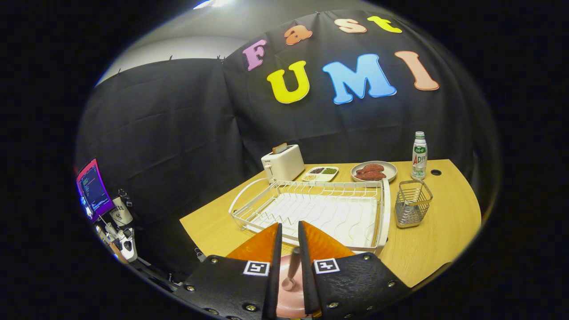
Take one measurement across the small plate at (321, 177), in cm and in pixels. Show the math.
True size ≈ 15.9 cm
Edge pixels: (304, 174), (336, 174)
Apparent size = 336 - 304 = 32 px
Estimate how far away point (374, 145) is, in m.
0.677
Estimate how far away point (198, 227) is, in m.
0.431
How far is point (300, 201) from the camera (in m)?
0.491
